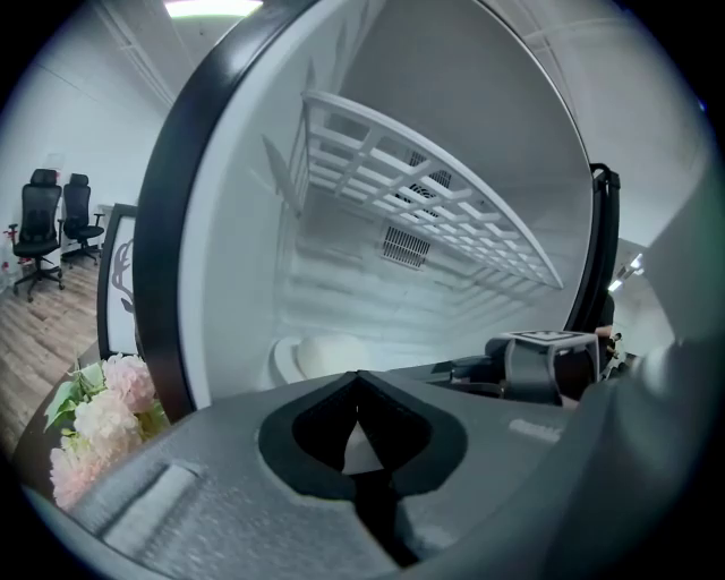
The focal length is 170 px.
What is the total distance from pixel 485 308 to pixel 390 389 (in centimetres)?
30.7

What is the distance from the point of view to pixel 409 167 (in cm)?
9.0

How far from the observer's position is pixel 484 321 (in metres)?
0.283

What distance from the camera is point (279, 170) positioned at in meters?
0.067

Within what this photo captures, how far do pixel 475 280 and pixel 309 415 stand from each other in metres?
0.376

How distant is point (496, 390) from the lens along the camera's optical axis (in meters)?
0.082

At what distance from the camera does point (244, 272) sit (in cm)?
6.9

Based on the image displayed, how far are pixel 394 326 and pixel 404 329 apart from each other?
25 mm

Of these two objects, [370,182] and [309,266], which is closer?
[370,182]

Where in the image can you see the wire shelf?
(431, 214)

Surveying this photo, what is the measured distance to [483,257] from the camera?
0.792 ft

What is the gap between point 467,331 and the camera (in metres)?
0.313

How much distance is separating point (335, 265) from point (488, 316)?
0.966 feet

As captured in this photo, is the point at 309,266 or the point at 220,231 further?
the point at 309,266

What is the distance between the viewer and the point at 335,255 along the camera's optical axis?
9.93 inches

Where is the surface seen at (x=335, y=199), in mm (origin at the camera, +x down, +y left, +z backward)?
(-126, 34, -228)

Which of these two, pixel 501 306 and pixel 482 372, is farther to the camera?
pixel 501 306

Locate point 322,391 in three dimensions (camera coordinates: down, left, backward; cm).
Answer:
(5.4, 1.9, -8.0)
